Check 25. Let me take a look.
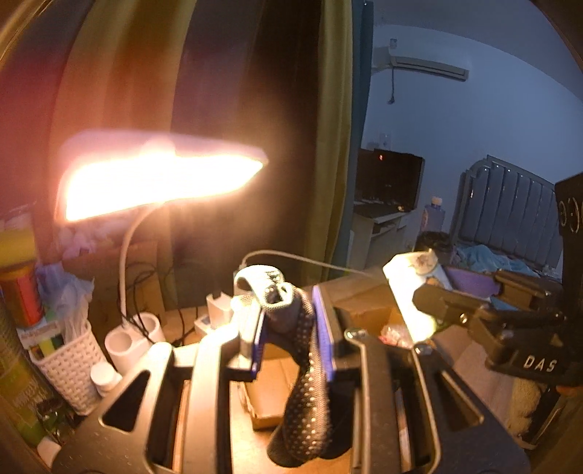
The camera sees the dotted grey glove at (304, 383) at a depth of 79 millimetres.
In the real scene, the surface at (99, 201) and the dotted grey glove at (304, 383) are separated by 113 millimetres, point to point.
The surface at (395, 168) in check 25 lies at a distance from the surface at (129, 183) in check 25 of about 1910 millimetres.
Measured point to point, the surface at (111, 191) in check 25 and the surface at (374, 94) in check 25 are 2382 millimetres apart.
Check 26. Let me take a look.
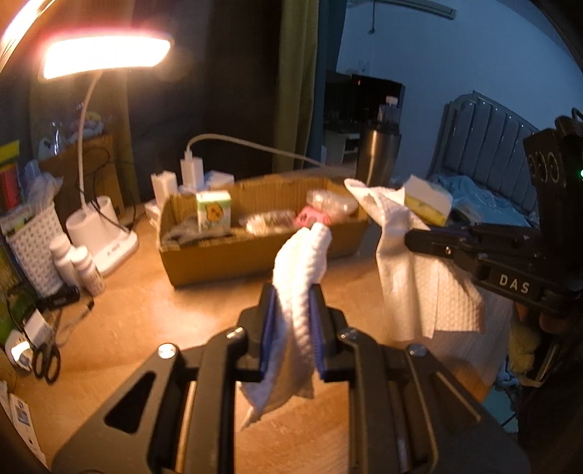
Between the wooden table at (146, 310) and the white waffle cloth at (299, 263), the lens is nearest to the white waffle cloth.
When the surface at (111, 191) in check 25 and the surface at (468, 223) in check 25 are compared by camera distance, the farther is the surface at (468, 223) in check 25.
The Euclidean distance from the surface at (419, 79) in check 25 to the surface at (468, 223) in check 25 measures 1469 millimetres.
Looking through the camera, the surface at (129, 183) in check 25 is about 74 millimetres away.
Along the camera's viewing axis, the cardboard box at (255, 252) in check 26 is 243 millimetres out.
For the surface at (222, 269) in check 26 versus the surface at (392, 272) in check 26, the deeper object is the surface at (222, 269) in check 26.
